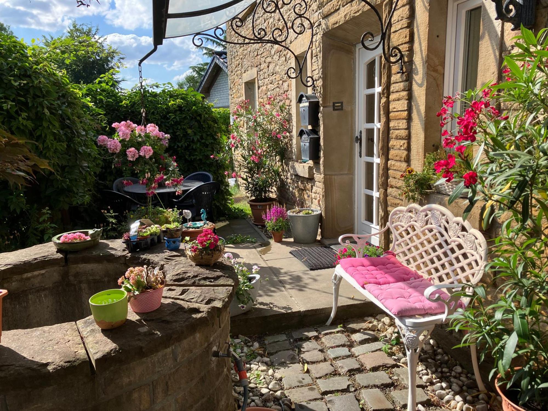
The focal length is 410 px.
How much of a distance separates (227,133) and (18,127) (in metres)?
4.04

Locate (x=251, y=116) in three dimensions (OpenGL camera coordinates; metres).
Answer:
(-0.39, 1.59, -7.35)

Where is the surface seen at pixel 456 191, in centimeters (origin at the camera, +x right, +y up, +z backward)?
(87, 6, -196)

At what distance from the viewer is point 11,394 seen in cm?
155

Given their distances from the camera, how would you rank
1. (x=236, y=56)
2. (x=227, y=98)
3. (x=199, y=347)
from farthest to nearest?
(x=227, y=98), (x=236, y=56), (x=199, y=347)

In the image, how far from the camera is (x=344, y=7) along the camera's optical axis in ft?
14.9

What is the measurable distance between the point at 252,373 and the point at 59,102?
3719 millimetres

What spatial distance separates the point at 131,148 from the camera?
475 centimetres

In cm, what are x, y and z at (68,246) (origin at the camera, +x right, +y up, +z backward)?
(-148, -30, -298)

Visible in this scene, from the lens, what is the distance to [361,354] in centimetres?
309

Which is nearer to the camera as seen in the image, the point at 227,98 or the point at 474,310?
the point at 474,310

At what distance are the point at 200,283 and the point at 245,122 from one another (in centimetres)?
610

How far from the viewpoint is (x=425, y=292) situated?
7.98 feet

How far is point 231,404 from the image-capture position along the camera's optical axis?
238 centimetres

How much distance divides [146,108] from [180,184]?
7.55 ft

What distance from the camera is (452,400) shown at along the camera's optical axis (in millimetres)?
2533

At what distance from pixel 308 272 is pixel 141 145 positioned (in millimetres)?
2605

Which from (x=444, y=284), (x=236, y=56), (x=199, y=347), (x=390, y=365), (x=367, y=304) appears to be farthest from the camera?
(x=236, y=56)

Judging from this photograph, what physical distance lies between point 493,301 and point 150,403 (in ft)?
7.16

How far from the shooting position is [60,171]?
4688 millimetres

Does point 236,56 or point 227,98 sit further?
point 227,98

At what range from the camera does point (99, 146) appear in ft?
20.5

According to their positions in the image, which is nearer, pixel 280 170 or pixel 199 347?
pixel 199 347
